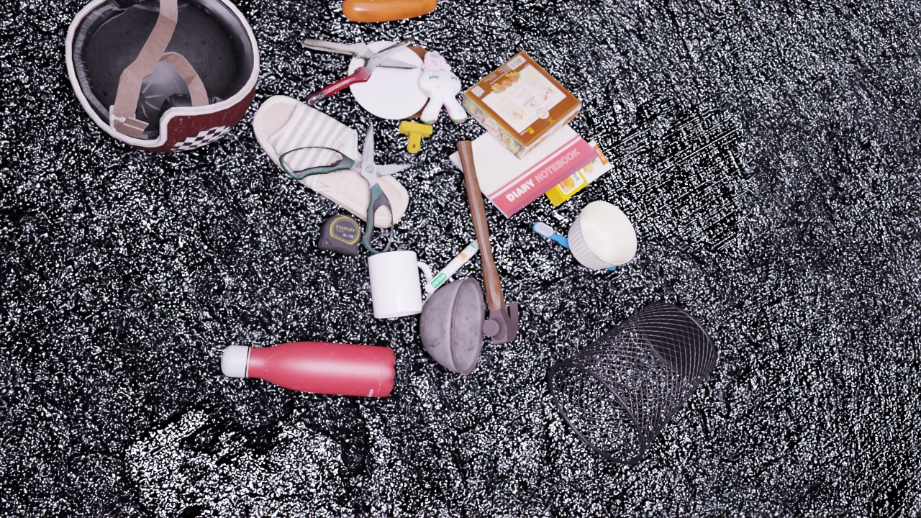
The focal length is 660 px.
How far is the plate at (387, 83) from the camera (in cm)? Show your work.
Edges: (348, 72), (420, 72)
Real size across the view ~ 11.7 cm
Apparent size = 420 - 348 = 72 px
Distance from the camera = focal length * real size / apparent size = 660 * 11.7 / 72 = 107.2 cm
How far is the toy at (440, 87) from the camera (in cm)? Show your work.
Edges: (429, 51), (433, 123)
Real size across the view ~ 11.8 cm
Apparent size = sqrt((433 - 429)**2 + (123 - 51)**2) = 72 px
Distance from the camera = focal length * real size / apparent size = 660 * 11.8 / 72 = 108.2 cm
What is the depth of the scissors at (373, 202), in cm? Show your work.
Edges: (284, 152), (387, 250)
Real size across the view ~ 21.5 cm
Apparent size = sqrt((387 - 284)**2 + (250 - 152)**2) = 142 px
Distance from the camera = focal length * real size / apparent size = 660 * 21.5 / 142 = 99.9 cm
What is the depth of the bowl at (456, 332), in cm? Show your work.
Edges: (469, 277), (461, 374)
Real size across the view ~ 14.7 cm
Apparent size = sqrt((469 - 461)**2 + (374 - 277)**2) = 97 px
Distance from the camera = focal length * real size / apparent size = 660 * 14.7 / 97 = 100.0 cm
